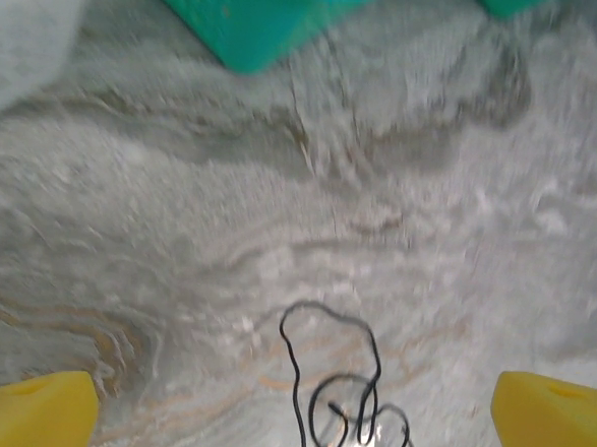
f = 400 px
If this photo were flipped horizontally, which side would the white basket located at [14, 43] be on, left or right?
right

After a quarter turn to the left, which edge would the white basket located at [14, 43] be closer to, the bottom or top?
bottom

